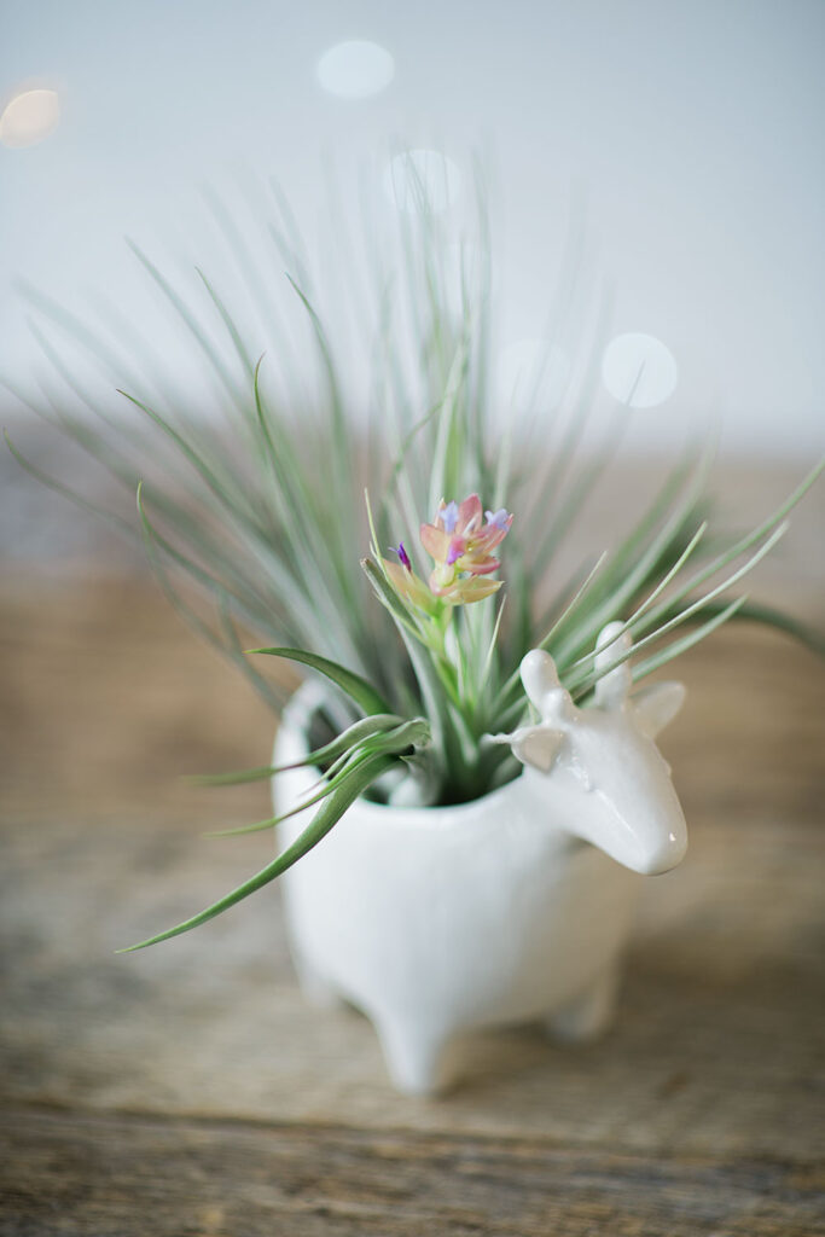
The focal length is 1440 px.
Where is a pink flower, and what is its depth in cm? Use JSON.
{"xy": [464, 550], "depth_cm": 27.5}
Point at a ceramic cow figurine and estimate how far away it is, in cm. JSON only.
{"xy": [488, 877], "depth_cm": 32.1}
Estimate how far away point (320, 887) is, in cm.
34.2
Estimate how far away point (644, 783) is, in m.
0.293
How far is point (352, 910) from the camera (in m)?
0.336
